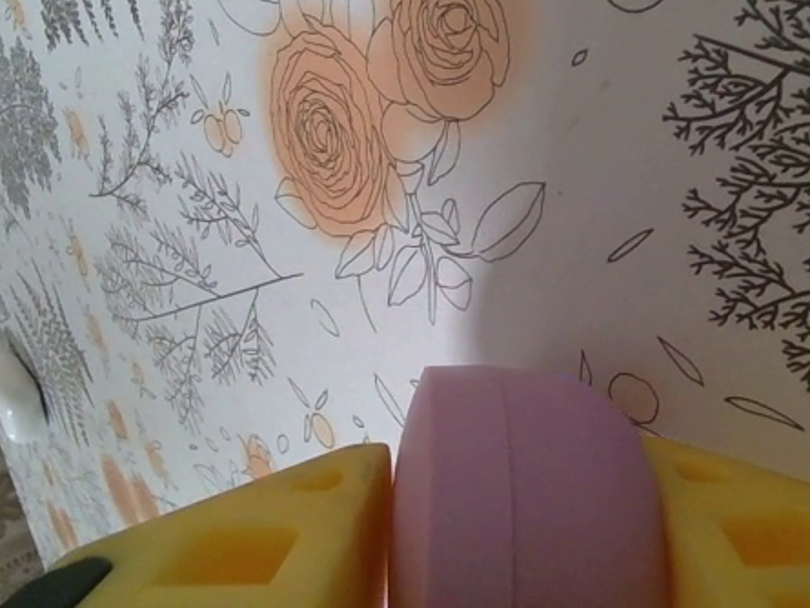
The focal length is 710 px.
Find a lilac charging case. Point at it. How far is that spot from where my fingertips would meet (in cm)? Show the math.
Where the fingertips would meet: at (509, 474), depth ≈ 9.3 cm
Lilac charging case: at (523, 505), depth ≈ 7.1 cm
Ahead = object depth − fingertip depth = 7.1 − 9.3 = -2.2 cm
Right of the fingertips ≈ 0.1 cm
Down from the fingertips ≈ -0.5 cm
Straight-line distance = √(ahead² + right² + down²) = √((-2.2)² + 0.1² + (-0.5)²) = 2.3 cm
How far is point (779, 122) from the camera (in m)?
0.079
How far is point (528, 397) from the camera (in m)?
0.084
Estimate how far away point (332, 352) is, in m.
0.161
